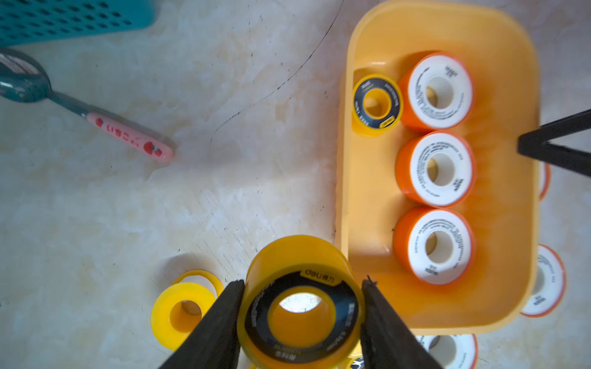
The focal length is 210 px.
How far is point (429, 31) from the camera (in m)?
0.184
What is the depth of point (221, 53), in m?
0.207
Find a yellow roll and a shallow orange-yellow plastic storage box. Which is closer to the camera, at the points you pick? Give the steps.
Yellow roll: at (312, 339), depth ≈ 8.9 cm
Shallow orange-yellow plastic storage box: at (405, 29), depth ≈ 18.0 cm
Compare the depths: 8.9 < 18.0
Closer: yellow roll
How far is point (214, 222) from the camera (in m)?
0.206
